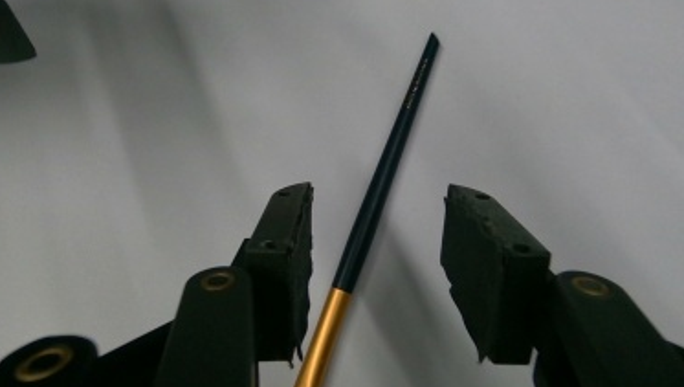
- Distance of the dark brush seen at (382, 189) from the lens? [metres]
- 0.146 m
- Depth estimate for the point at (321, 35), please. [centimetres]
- 17.5 cm
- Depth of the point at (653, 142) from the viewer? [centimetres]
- 14.3 cm
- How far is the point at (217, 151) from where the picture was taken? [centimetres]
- 16.2 cm
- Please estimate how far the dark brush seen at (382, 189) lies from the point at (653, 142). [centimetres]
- 9.9 cm
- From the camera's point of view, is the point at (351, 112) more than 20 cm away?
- no
